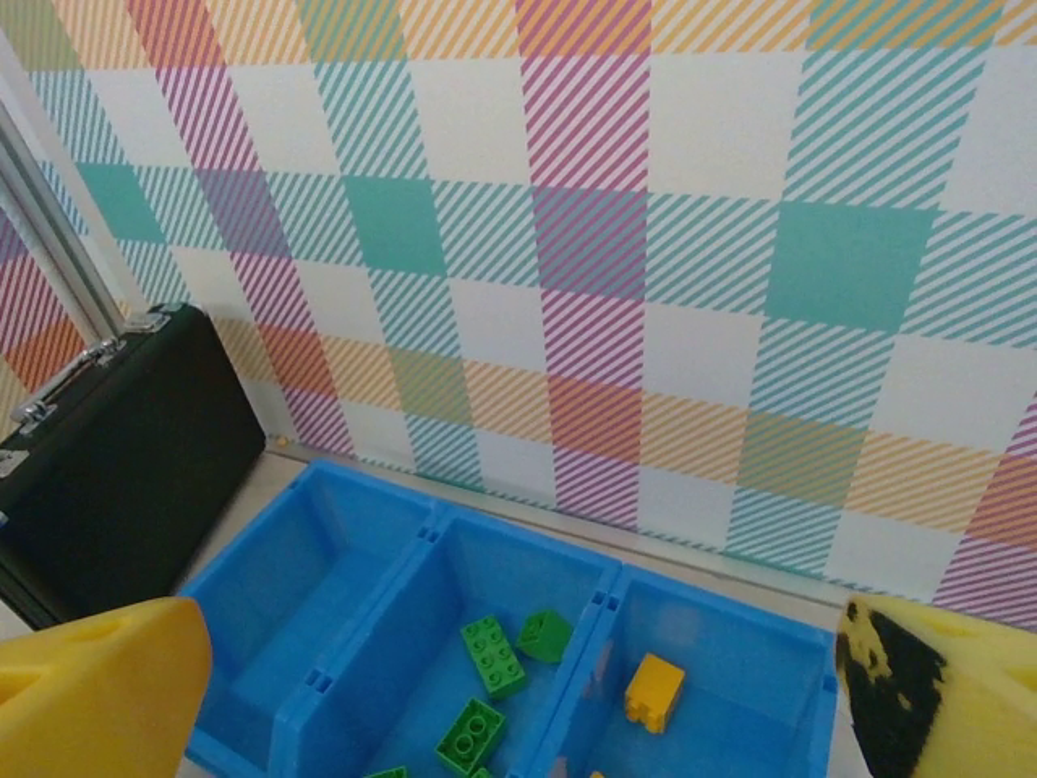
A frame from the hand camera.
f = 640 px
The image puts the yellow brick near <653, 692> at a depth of 0.476 m.
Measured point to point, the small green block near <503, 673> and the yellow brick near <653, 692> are 0.119 m apart.
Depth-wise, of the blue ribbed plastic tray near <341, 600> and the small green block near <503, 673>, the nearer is the small green block.
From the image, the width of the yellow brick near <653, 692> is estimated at 0.035 m.
